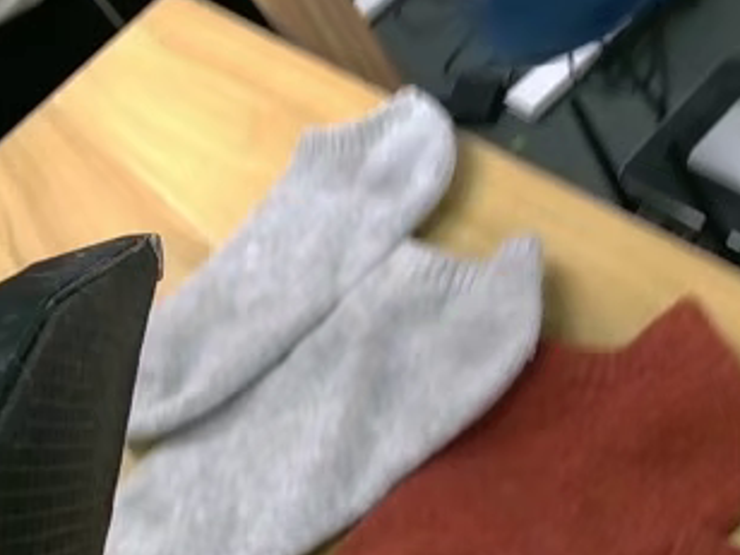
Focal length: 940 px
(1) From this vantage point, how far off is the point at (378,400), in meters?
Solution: 0.356 meters
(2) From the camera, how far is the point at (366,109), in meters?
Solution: 0.466 meters
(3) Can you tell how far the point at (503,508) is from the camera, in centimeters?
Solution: 31.0 centimeters
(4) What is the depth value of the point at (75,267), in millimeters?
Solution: 89 millimeters
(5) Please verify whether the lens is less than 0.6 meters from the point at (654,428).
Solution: yes
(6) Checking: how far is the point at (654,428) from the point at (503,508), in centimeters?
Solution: 5.4 centimeters
